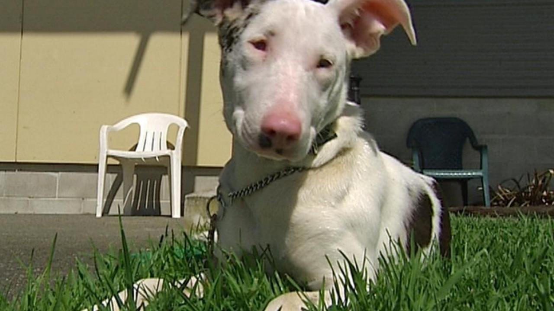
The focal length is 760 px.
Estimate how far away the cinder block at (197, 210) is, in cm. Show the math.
Edge pixels: (200, 191), (200, 225)
Real span ≈ 28.9 cm
Apparent span = 225 - 191 = 34 px
Distance = focal length * real span / apparent span = 760 * 28.9 / 34 = 646.0 cm
